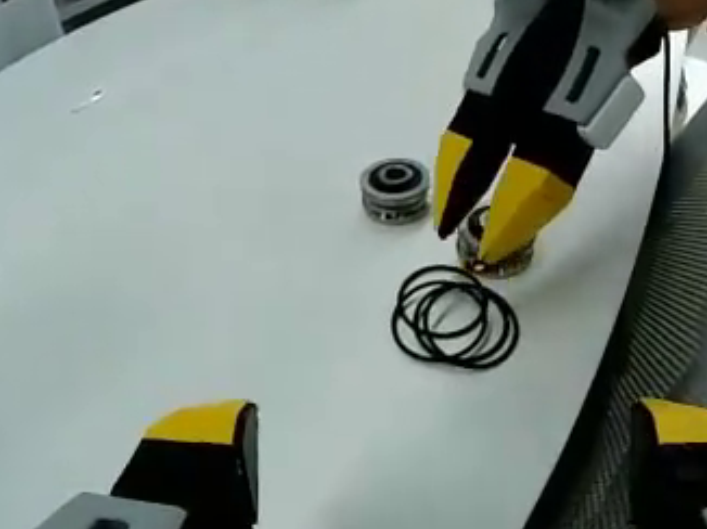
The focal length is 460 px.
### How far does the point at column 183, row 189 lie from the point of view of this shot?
The camera is 31.9 centimetres from the point at column 183, row 189.

